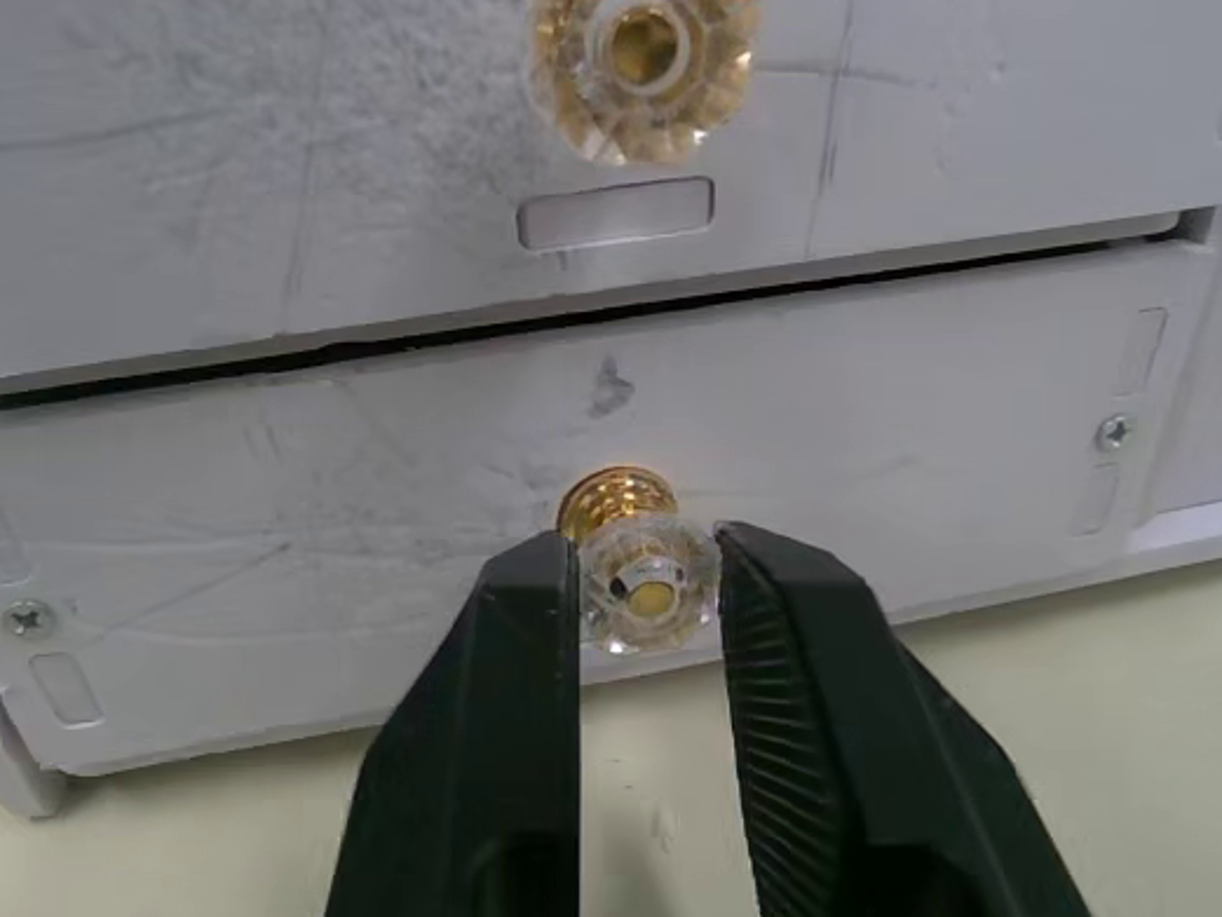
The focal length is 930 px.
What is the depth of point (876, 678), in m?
0.07
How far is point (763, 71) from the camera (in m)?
0.09
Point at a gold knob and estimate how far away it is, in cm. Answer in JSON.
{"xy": [646, 15], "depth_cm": 8.1}
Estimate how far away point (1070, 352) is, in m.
0.11
